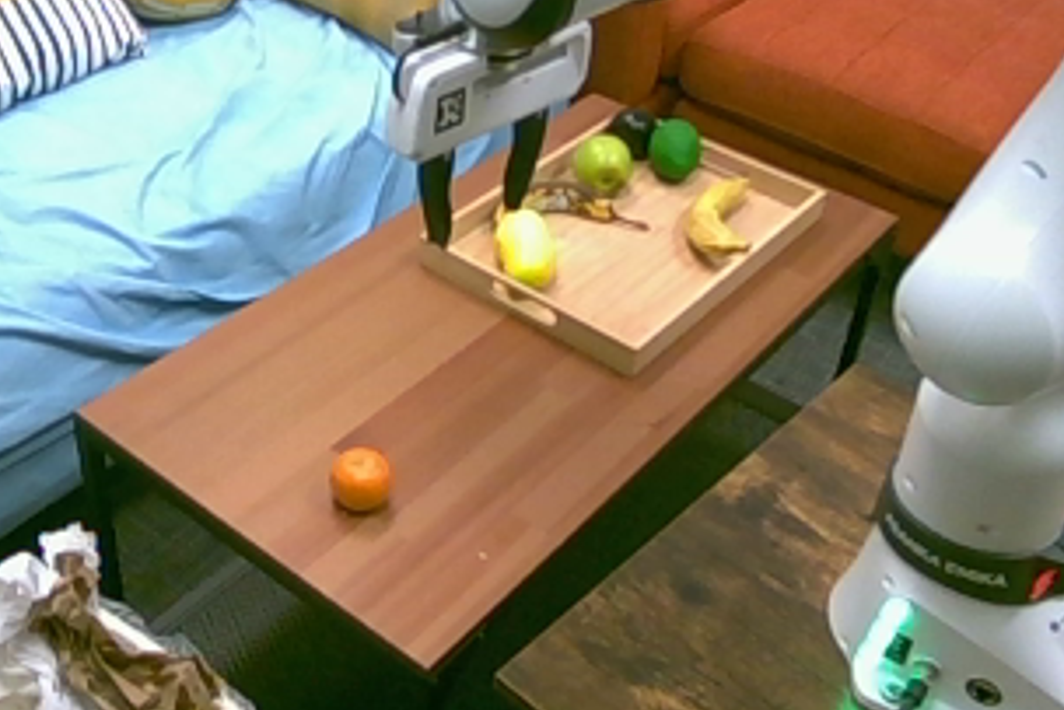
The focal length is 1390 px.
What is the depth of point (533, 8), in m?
0.876
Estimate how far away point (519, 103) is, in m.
1.101
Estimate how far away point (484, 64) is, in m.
1.051
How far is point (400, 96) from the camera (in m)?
1.025
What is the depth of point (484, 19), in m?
0.899
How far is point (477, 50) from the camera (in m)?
1.042
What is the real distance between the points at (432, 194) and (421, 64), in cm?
12.7
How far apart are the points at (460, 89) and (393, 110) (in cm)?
5.4
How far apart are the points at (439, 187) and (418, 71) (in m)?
0.114
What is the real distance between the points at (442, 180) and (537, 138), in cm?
11.0
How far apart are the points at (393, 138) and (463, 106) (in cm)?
5.9
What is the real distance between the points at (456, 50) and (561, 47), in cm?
11.7
